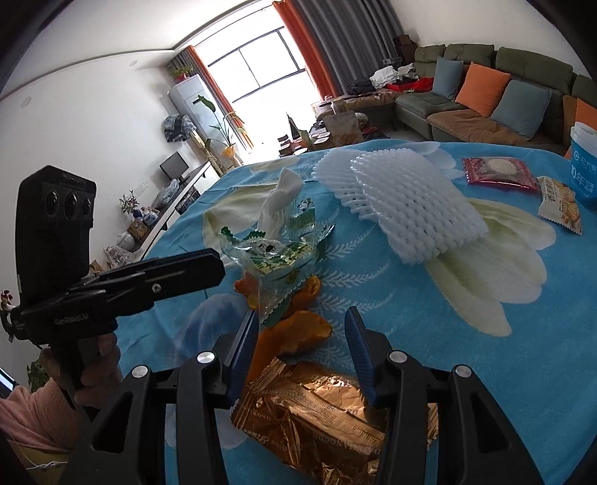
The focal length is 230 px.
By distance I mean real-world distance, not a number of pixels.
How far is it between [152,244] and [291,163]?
1775 mm

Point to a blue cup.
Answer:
(584, 168)

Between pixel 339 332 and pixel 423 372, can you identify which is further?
pixel 339 332

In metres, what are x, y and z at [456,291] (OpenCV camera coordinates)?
(0.093, 0.020, 0.113)

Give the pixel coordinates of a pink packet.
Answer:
(500, 170)

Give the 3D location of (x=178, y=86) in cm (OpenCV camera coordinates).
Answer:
(-171.5, -240.8, 218.5)

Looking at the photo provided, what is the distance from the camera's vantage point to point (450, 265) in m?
0.126

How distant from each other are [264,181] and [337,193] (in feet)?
0.554

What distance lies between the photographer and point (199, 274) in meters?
0.114

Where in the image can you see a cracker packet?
[560, 203]

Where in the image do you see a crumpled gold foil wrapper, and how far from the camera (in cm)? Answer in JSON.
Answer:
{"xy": [317, 406], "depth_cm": 8.7}

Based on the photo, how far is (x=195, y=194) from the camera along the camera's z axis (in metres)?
2.224

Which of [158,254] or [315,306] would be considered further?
[158,254]

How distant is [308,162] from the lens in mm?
319

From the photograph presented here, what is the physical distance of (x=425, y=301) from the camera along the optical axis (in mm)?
120

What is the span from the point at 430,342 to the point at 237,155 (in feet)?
11.188

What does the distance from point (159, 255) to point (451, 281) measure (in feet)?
1.262

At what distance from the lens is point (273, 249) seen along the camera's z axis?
5.94 inches

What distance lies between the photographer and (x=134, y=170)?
5.966ft

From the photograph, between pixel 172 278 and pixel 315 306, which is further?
pixel 315 306

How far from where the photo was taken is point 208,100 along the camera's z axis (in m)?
2.492
